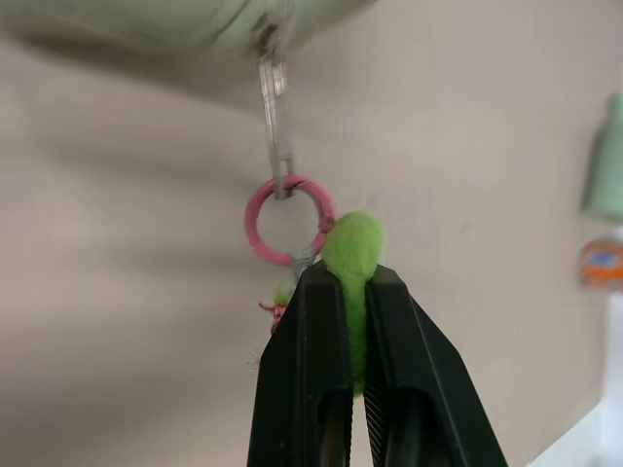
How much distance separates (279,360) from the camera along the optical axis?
0.065 meters

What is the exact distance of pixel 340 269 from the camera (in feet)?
0.264

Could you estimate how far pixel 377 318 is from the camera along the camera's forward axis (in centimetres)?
7.1

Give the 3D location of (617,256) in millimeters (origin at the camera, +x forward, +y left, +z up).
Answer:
(474, -388, -30)

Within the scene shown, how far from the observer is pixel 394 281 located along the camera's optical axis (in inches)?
3.11

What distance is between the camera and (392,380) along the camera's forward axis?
0.201 feet

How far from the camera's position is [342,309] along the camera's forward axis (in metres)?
0.072

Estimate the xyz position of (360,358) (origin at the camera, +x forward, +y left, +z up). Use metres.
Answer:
(0.075, -0.011, -0.025)

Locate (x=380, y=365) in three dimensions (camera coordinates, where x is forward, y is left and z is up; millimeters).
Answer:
(66, -13, -23)

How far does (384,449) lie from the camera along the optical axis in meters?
0.069

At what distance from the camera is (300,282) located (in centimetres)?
7.9

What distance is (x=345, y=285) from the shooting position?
0.079 metres
